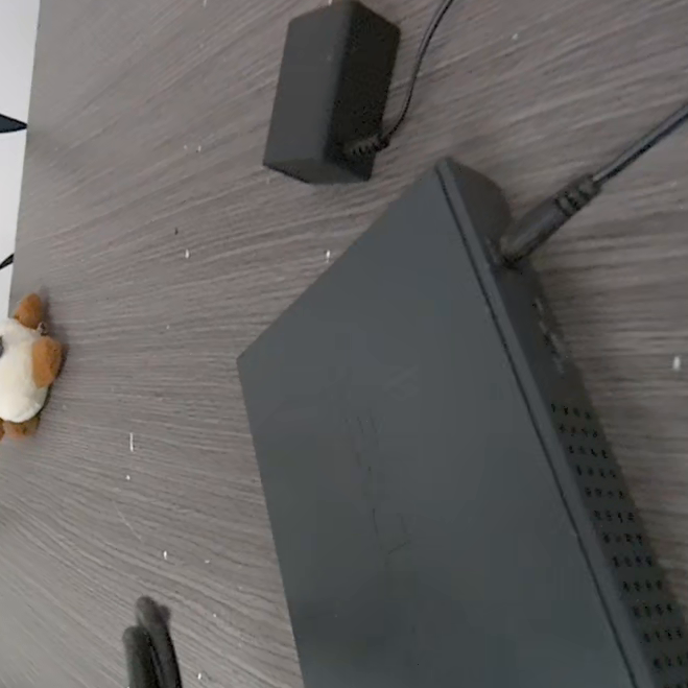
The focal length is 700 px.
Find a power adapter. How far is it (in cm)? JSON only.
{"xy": [329, 97], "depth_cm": 23.3}
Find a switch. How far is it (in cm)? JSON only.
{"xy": [475, 559], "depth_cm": 17.1}
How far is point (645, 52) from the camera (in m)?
0.17
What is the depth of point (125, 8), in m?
0.44
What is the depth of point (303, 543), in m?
0.22
